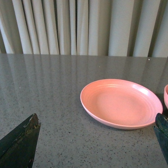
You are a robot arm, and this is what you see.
Input: depth from camera for the plate at (121, 103)
[mm] No need to be exact. Tell me briefly.
Output: Maybe 368 millimetres.
Input: to reach the plate at (121, 103) do the jaws go right? (yes/no)
Output: Yes.
